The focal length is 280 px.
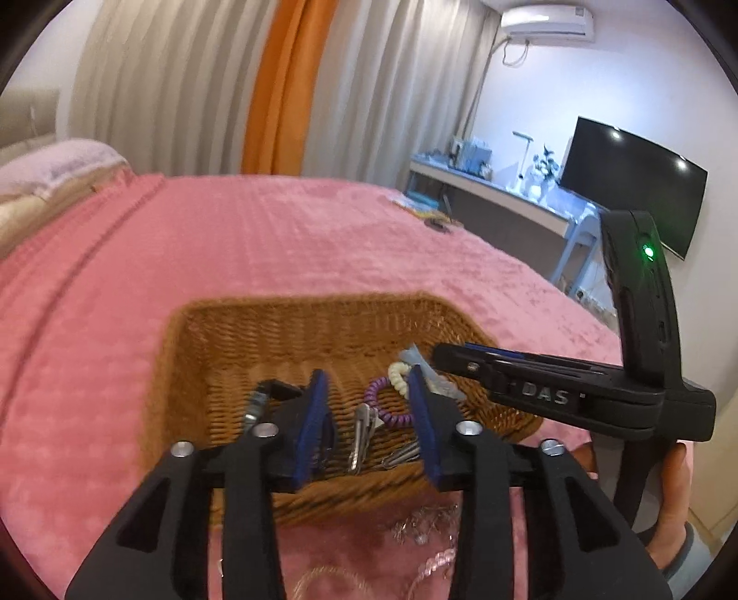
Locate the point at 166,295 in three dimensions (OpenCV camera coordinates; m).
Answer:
(-0.265, -0.013, 0.304)

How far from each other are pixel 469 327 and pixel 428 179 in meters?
2.196

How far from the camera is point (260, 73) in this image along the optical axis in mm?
1229

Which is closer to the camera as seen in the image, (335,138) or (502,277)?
(502,277)

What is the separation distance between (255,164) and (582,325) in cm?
190.3

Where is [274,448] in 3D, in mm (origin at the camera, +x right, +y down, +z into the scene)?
(-28, 42, 73)

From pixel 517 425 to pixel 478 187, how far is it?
1.626 metres

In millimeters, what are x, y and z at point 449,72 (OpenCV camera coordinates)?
(660, -1906, 1677)

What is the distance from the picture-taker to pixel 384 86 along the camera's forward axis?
160.7 centimetres

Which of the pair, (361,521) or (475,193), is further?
(475,193)

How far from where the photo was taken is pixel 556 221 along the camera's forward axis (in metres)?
1.094

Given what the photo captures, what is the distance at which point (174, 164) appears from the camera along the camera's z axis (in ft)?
4.328

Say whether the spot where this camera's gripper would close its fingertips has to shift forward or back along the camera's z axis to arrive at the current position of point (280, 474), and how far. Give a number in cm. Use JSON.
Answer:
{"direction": "back", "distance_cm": 6.7}

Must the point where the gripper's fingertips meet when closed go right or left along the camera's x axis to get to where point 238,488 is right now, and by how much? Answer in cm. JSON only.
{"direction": "left", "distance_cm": 3.2}

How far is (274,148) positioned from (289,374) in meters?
1.812

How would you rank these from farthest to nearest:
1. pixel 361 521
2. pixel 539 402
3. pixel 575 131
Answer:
pixel 575 131 → pixel 361 521 → pixel 539 402

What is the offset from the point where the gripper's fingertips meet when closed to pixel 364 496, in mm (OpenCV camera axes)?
(-2, 62, -11)

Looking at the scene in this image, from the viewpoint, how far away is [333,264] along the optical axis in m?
0.470

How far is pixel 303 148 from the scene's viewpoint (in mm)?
1693

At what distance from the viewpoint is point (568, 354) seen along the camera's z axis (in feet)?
1.279

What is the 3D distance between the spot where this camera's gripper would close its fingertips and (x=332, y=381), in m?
0.128

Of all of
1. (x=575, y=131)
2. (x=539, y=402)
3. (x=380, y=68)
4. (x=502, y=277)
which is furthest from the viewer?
(x=380, y=68)

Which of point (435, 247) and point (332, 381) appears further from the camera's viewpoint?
point (435, 247)

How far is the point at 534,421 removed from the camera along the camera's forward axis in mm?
177

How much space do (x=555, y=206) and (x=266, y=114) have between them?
6.465 feet

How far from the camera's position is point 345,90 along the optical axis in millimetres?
1533

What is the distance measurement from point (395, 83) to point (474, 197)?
3.580ft
